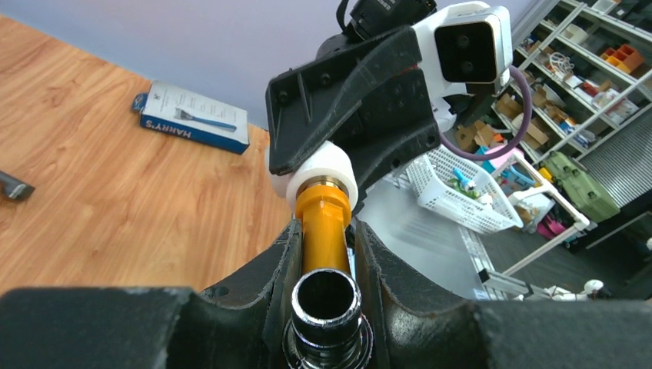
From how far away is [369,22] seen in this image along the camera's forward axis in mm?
262

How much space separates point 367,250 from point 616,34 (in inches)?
194.29

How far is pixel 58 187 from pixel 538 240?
401.5 centimetres

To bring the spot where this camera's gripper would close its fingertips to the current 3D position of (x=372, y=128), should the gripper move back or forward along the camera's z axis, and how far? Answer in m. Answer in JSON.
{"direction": "forward", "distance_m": 0.091}

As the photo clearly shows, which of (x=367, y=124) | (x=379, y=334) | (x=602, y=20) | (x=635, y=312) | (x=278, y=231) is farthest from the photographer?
(x=602, y=20)

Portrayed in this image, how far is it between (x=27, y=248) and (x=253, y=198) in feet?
1.033

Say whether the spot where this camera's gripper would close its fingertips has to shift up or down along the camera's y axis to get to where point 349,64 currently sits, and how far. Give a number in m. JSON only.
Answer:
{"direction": "up", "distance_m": 0.093}

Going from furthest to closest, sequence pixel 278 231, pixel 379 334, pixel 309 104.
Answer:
pixel 278 231 → pixel 309 104 → pixel 379 334

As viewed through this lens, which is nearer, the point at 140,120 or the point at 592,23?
the point at 140,120

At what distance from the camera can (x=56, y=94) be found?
21.10 inches

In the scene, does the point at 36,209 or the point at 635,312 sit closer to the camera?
the point at 635,312

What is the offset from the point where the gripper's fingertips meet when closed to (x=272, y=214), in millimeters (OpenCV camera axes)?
(-107, 31, 459)

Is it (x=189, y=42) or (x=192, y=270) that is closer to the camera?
(x=192, y=270)

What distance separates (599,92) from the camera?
141.02 inches

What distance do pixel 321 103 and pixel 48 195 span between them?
430mm

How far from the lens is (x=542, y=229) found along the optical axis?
3.700 m

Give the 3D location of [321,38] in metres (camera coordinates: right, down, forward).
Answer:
(-0.022, -0.317, 0.702)

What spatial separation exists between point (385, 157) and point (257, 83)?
2.021 feet

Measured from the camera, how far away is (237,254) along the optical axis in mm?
512

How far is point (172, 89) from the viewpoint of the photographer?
0.647 m

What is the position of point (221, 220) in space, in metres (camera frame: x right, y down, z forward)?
(-0.179, 0.053, 0.540)

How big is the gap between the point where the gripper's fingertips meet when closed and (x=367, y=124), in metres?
0.112

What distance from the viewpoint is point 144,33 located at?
2.227 feet

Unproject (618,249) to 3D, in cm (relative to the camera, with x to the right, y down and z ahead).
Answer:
(355.3, 76.7, 407.5)

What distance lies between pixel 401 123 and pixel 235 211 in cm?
40.4

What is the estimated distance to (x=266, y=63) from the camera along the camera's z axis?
2.407 feet

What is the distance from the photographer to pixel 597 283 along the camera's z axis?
0.887 metres
